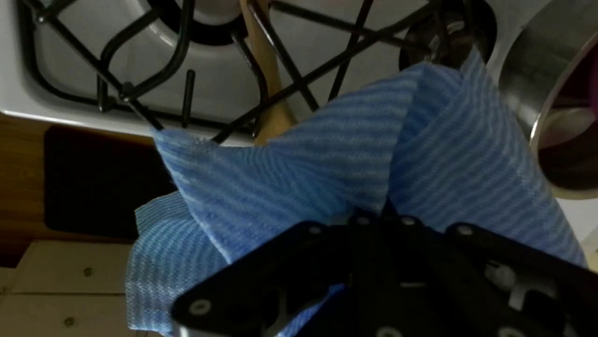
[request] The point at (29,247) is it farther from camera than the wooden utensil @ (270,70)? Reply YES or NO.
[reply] YES
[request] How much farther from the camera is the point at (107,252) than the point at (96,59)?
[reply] around 1.416 m
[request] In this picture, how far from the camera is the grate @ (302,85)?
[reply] around 0.241 m
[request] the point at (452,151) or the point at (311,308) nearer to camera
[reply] the point at (311,308)
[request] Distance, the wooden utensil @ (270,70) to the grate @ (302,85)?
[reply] around 0.048 m
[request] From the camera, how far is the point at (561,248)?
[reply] around 0.135 m
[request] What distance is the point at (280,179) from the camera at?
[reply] around 0.140 m
